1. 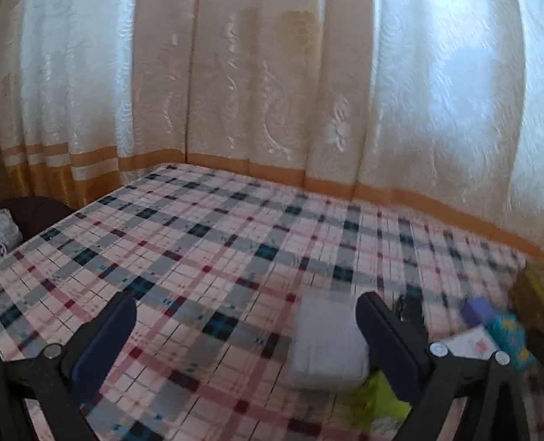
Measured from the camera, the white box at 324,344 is 6.3 inches away.
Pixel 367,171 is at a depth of 15.2 inches.
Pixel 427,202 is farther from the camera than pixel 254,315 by 7.6 inches.
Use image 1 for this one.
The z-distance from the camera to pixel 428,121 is 13.7 inches.
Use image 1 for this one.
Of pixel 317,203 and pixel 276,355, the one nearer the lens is pixel 276,355.
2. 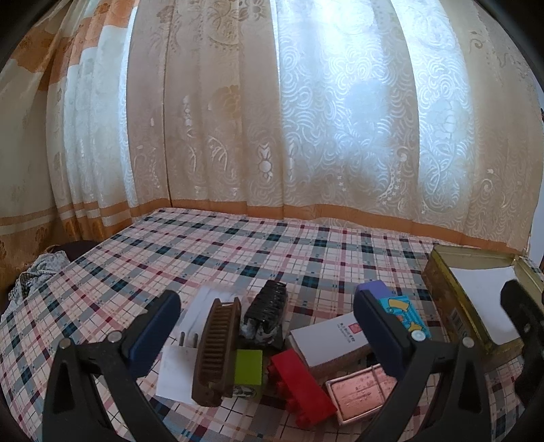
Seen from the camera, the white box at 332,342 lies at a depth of 5.9 inches.
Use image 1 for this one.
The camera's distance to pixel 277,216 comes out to 13.7 inches.
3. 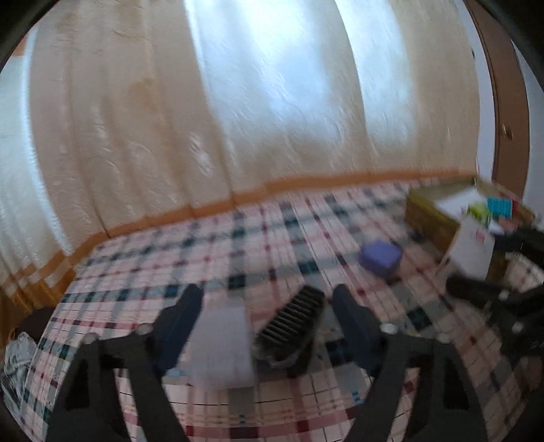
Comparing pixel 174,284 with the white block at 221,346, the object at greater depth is pixel 174,284.
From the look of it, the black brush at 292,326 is 5.0 inches from the camera.
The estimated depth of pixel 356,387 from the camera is 4.4 inches.
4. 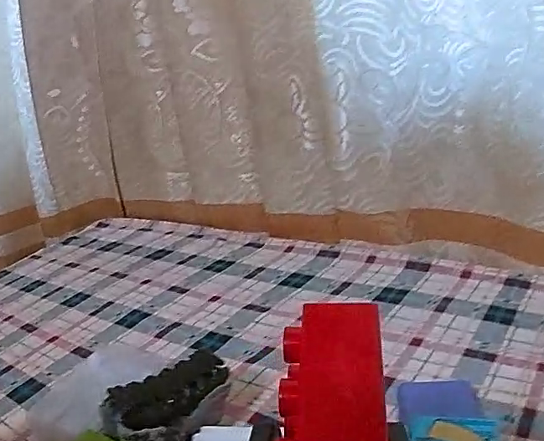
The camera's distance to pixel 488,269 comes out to 15.9 inches.
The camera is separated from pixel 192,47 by 20.1 inches.
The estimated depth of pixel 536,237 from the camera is 15.2 inches.
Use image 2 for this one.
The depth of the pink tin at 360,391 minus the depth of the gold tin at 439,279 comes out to -3.5 inches.
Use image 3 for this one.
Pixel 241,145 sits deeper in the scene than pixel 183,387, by 7.9 inches.
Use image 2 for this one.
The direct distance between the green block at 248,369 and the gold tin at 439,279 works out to 10.0 inches.
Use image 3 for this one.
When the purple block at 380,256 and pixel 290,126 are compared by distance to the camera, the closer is the purple block at 380,256.
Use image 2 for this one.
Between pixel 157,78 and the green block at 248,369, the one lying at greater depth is pixel 157,78.
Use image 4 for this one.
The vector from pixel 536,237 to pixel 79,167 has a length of 21.8 inches.
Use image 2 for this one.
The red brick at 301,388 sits 4.4 inches from the camera.
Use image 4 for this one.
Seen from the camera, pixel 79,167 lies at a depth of 25.8 inches.
